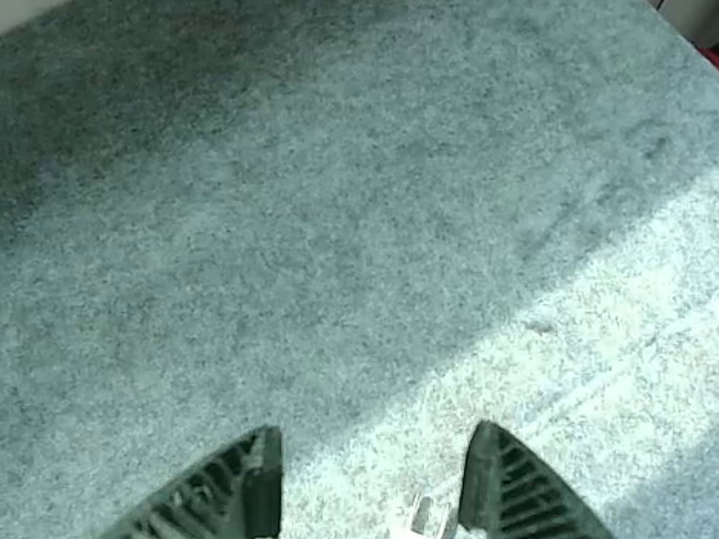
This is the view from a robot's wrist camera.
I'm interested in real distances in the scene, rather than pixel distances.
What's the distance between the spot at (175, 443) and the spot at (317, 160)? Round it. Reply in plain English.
The real-world distance between the spot at (175, 443) and the spot at (317, 160) is approximately 14 cm.
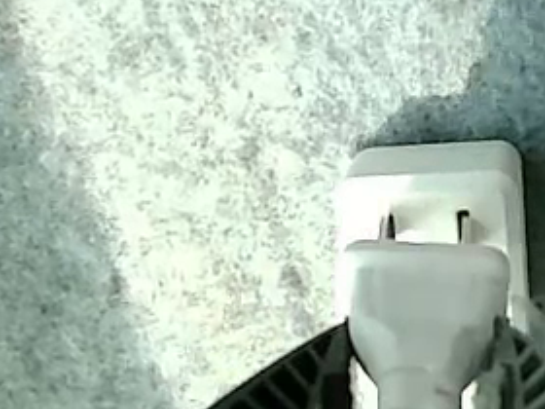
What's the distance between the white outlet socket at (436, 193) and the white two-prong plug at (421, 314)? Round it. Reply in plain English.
The real-world distance between the white outlet socket at (436, 193) and the white two-prong plug at (421, 314) is approximately 2 cm.
